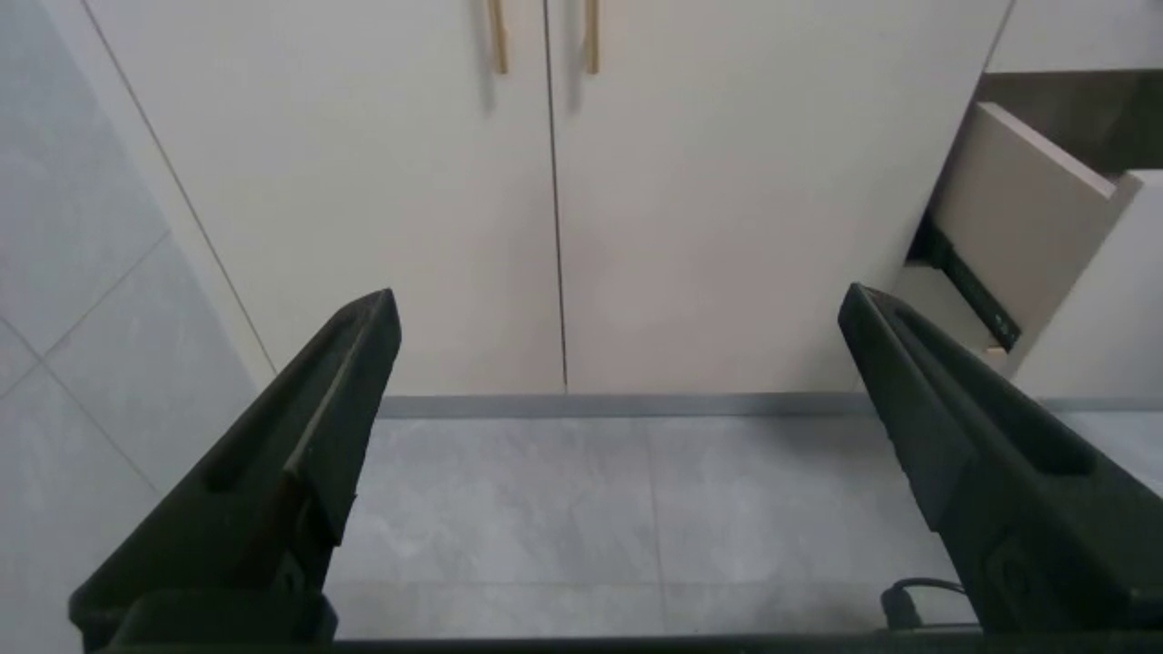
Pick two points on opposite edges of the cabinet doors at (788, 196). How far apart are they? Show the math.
Physical span ≈ 41.0 cm
Edges: (558, 196), (927, 196)
Apparent span = 927 − 558 = 369 px
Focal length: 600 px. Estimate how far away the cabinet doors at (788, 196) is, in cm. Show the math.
Depth = focal length × physical span / apparent span = 600 × 41.0 / 369 = 66.7 cm
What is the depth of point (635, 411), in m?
0.996
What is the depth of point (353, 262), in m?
0.707
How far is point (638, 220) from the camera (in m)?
0.678
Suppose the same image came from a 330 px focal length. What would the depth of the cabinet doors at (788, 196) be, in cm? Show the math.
Depth = focal length × physical span / apparent span = 330 × 41.0 / 369 = 36.7 cm
